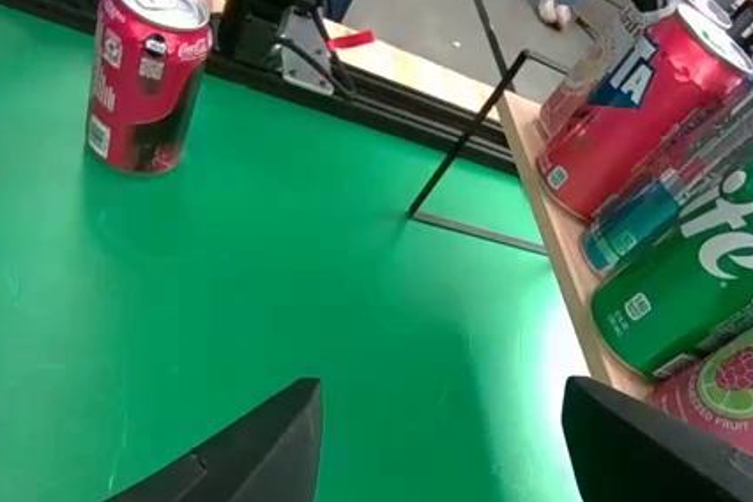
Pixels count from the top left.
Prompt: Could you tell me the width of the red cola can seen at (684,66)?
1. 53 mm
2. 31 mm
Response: 1.

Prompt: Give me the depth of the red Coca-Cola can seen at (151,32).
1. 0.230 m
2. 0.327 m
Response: 2.

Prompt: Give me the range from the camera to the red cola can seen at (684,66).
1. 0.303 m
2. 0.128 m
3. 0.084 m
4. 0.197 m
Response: 1.

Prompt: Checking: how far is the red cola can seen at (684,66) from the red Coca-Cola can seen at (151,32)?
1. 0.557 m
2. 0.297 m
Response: 2.

